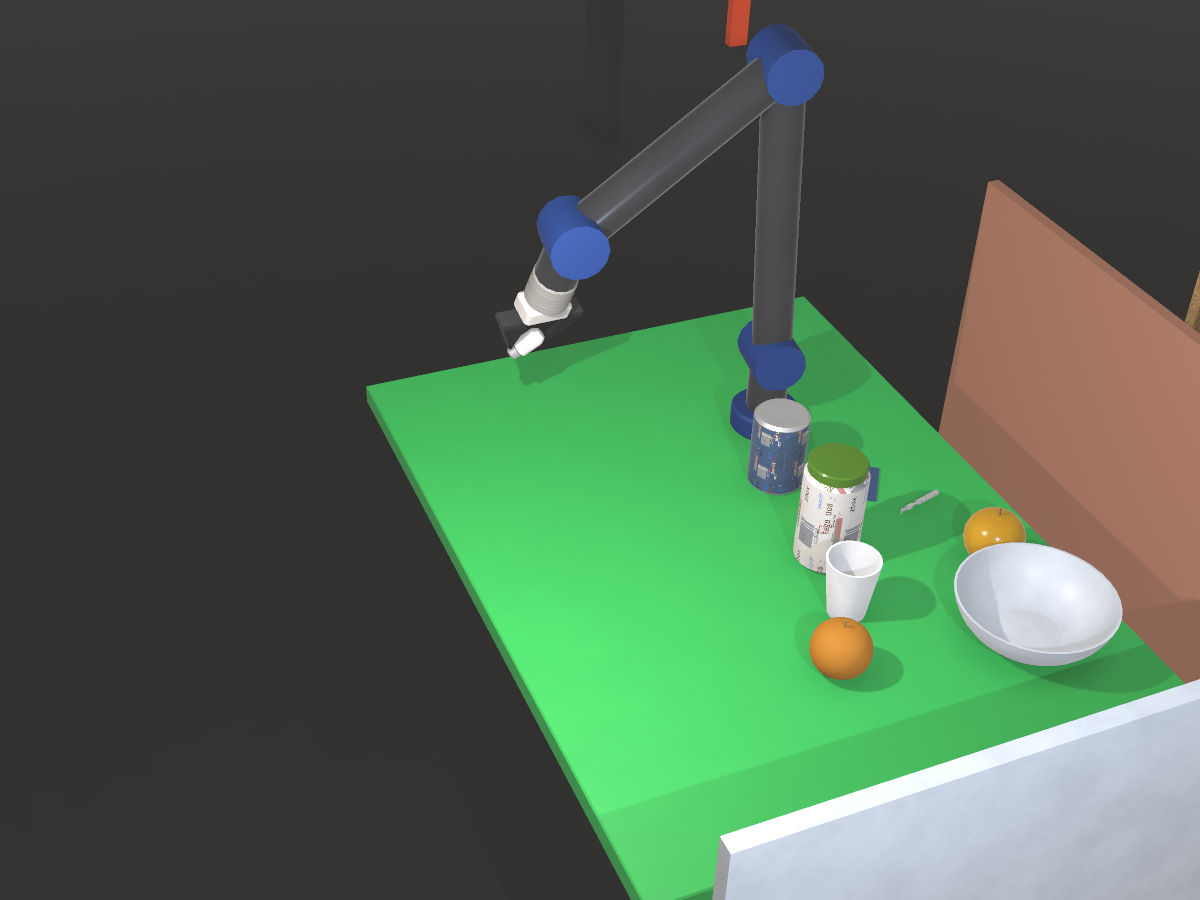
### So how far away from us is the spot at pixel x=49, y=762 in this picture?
Approximately 2.7 m.

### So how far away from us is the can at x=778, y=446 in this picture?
Approximately 2.1 m.

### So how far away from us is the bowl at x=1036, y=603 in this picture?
Approximately 1.9 m.

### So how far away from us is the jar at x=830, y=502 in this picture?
Approximately 1.9 m.

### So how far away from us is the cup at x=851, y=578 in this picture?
Approximately 1.9 m.

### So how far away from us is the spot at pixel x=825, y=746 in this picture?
Approximately 1.8 m.

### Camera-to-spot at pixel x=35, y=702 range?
Approximately 2.8 m.

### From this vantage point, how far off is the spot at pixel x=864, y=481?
Approximately 1.9 m.

